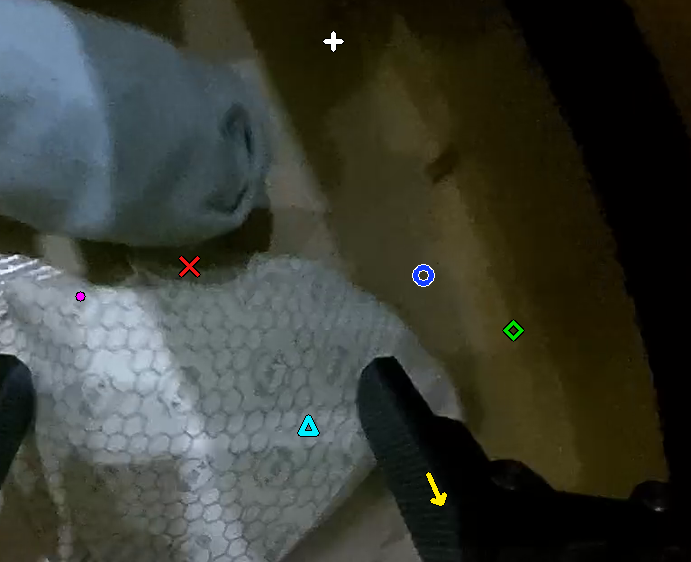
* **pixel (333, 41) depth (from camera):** 8.2 inches.
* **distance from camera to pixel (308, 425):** 5.4 inches.
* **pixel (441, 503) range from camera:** 3.3 inches.
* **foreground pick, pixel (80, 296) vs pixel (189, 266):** Pixel (80, 296).
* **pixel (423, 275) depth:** 8.3 inches.
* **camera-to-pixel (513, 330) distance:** 9.0 inches.
